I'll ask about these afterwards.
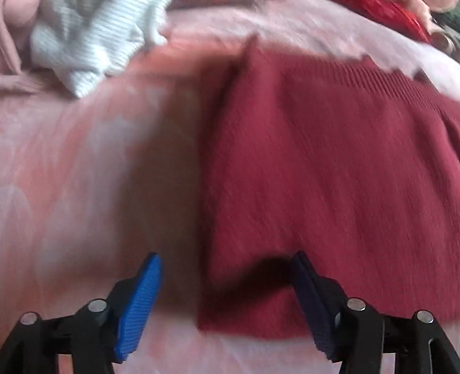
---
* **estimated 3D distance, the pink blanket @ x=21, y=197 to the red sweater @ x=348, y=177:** 27.5 cm
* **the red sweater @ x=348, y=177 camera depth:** 16.1 cm
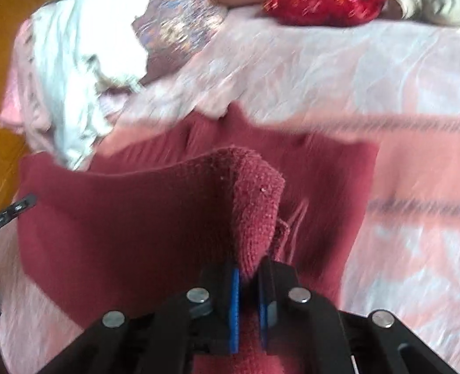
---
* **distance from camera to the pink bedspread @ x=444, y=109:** 25.2 cm
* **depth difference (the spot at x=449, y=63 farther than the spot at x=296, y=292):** 20.2 cm
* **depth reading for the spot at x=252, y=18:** 63.0 cm
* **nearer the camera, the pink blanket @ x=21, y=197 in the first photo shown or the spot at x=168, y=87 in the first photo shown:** the pink blanket @ x=21, y=197 in the first photo shown
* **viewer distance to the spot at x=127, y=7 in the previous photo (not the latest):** 19.6 cm
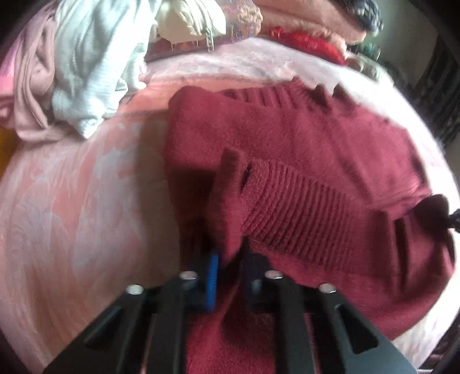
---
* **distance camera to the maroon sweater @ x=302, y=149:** 16.4 cm
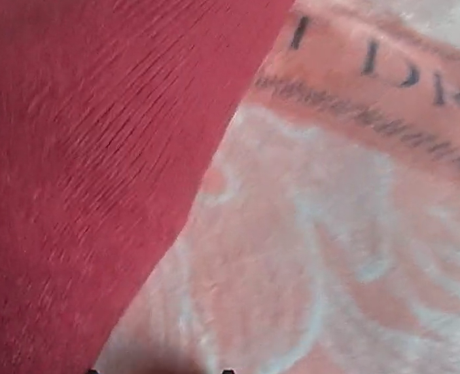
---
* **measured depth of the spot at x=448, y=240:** 14.8 cm
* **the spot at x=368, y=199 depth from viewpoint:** 15.9 cm
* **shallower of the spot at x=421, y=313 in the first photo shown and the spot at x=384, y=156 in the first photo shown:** the spot at x=421, y=313 in the first photo shown
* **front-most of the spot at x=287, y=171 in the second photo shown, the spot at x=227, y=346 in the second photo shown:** the spot at x=227, y=346 in the second photo shown
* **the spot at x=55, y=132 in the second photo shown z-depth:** 64.5 cm
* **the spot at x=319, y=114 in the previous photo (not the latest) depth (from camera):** 20.0 cm
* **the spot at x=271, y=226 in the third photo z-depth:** 12.9 cm
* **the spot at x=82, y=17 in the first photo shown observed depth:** 20.8 cm
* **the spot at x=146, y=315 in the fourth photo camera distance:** 13.0 cm
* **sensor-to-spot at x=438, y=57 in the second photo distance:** 29.3 cm
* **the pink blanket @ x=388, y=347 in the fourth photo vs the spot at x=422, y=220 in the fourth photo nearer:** the pink blanket @ x=388, y=347 in the fourth photo
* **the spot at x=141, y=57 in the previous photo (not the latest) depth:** 20.1 cm
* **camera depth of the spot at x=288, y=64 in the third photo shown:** 32.9 cm
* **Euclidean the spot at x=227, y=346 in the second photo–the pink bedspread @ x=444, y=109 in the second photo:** 35.6 cm
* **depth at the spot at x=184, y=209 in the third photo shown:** 13.3 cm
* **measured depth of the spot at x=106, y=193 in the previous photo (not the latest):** 16.4 cm
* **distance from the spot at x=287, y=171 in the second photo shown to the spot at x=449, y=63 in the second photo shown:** 31.6 cm
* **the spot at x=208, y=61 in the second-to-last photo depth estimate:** 29.8 cm
